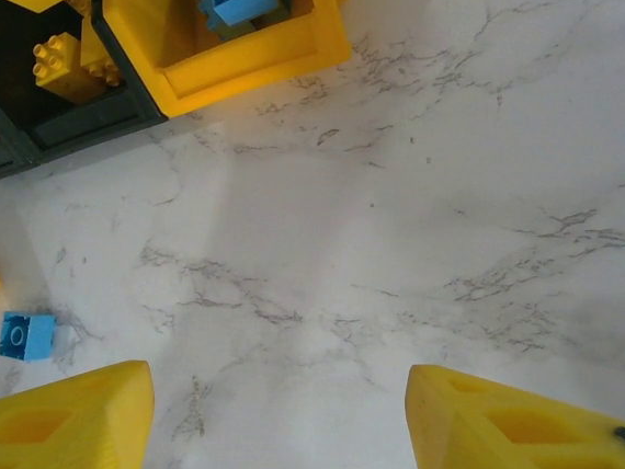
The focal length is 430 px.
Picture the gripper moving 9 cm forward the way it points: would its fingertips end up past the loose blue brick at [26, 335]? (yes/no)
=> no
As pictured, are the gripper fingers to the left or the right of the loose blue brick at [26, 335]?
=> right
